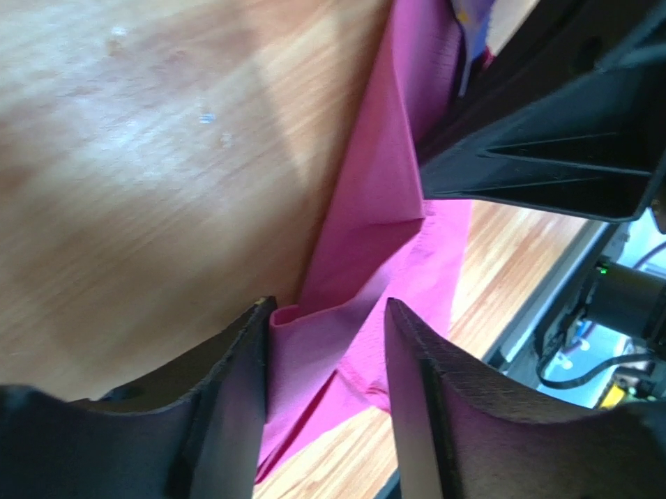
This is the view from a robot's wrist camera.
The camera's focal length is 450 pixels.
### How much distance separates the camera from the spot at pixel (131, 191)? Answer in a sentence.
The range from the camera to the spot at pixel (131, 191) is 108 mm.

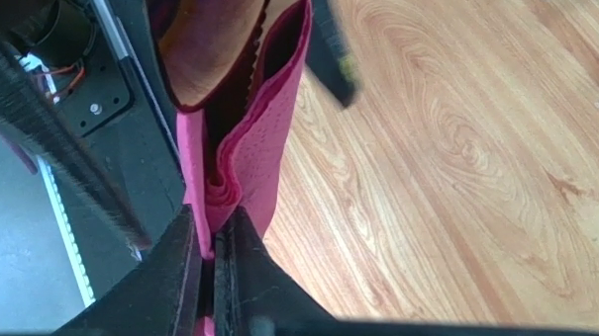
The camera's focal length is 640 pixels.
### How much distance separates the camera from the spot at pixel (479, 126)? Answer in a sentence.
The range from the camera to the spot at pixel (479, 126) is 475 mm.

